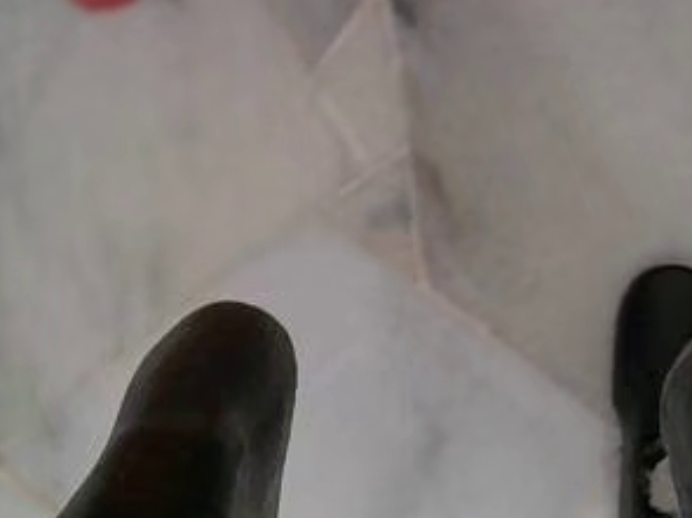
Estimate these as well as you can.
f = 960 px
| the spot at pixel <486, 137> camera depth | 65cm |
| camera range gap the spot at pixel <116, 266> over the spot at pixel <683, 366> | 60cm |
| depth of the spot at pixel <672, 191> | 63cm |
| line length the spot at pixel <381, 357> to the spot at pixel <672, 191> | 23cm |
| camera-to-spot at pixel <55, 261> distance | 71cm |
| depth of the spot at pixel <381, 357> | 66cm |
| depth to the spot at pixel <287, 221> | 67cm |
